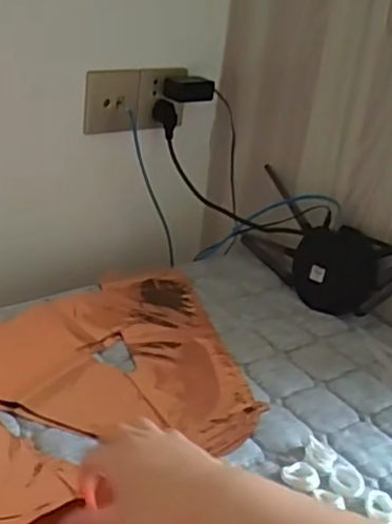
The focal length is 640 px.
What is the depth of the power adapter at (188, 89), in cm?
95.7
